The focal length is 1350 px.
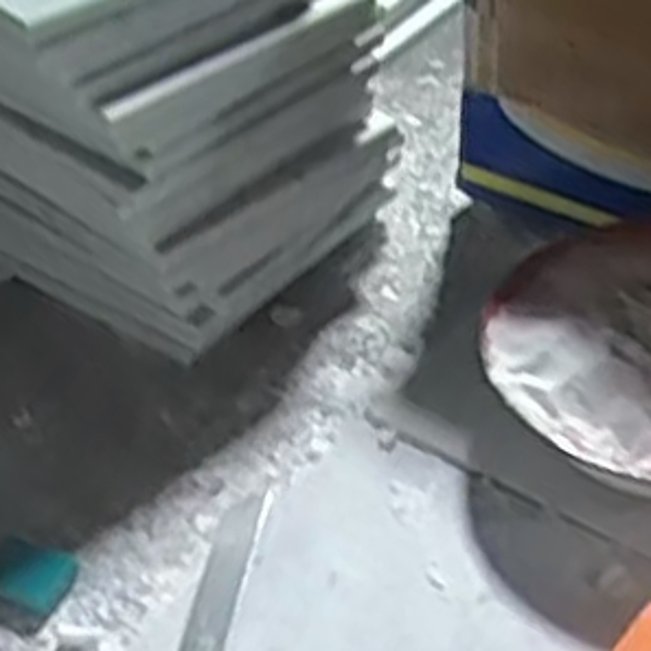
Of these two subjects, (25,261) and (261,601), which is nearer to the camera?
(261,601)

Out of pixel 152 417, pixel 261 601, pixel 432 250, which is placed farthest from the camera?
pixel 432 250

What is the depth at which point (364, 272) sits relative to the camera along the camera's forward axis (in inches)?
28.14

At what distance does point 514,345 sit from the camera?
22.24 inches

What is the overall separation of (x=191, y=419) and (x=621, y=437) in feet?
0.676

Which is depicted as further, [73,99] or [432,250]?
[432,250]

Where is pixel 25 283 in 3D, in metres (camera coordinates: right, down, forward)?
(-0.158, -0.022, 0.727)

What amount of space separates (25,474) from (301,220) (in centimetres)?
17.9

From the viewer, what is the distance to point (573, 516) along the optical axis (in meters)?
0.559

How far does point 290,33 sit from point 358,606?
0.245 meters

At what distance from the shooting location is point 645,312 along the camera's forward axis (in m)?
0.571

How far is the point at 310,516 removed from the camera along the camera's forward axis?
571 millimetres

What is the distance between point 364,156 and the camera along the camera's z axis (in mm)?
685

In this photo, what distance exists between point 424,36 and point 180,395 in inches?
14.58

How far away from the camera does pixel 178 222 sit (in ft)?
1.995

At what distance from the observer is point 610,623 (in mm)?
515

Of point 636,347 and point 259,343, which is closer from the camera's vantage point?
point 636,347

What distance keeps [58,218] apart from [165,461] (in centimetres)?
13.5

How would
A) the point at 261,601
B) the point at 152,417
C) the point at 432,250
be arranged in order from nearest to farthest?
the point at 261,601 < the point at 152,417 < the point at 432,250

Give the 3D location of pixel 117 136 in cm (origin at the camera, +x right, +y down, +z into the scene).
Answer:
(-8.5, -7.7, 55.8)

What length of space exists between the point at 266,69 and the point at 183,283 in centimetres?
10.8

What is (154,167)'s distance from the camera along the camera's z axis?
584 millimetres

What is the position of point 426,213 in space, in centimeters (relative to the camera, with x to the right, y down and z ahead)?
(5.6, -6.3, 75.1)
